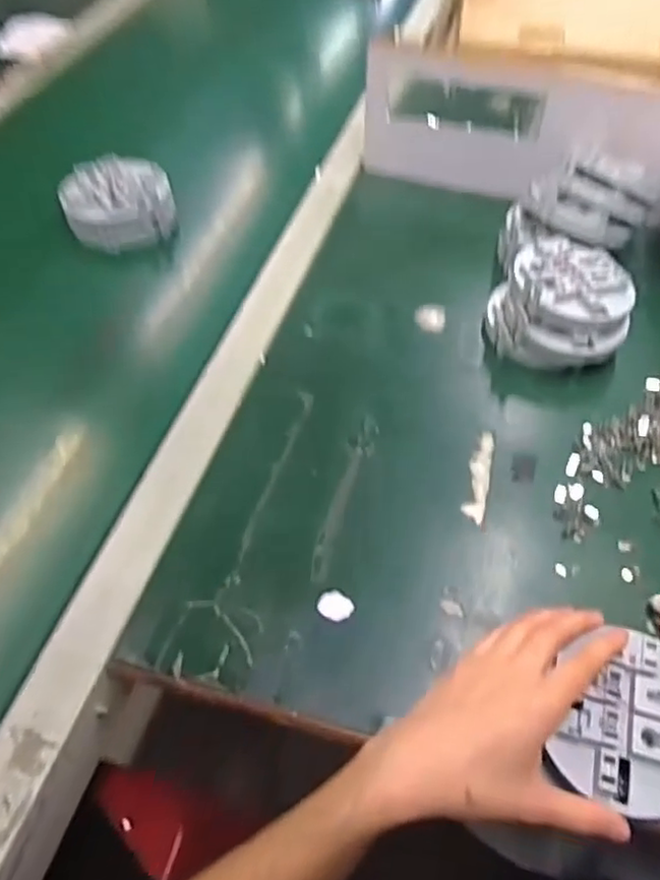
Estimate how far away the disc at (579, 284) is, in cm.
55.8
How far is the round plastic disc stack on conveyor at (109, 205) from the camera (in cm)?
66.4
